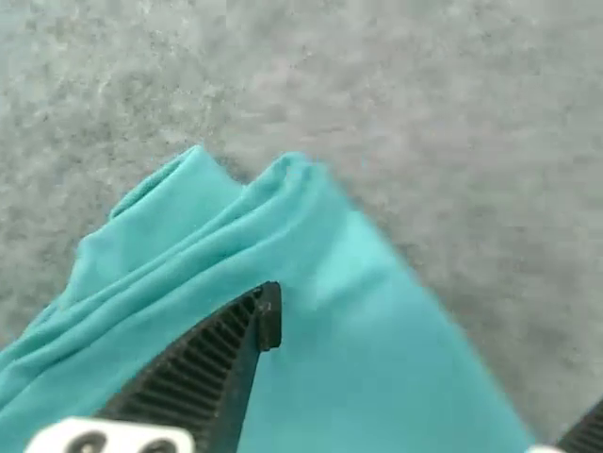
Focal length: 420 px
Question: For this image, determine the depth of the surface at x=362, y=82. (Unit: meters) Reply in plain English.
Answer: From where the picture was taken, the surface at x=362, y=82 is about 0.167 m away.

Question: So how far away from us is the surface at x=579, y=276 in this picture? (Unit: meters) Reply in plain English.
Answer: The range from the camera to the surface at x=579, y=276 is 0.172 m.

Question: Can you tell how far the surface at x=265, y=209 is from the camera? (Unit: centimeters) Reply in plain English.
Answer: The surface at x=265, y=209 lies at roughly 13.4 cm from the camera.

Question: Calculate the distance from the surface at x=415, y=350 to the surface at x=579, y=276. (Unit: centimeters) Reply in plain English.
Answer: The straight-line distance between the surface at x=415, y=350 and the surface at x=579, y=276 is 8.0 cm.

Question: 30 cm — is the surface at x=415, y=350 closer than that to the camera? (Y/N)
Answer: Y

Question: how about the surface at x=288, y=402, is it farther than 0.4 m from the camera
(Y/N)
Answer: N

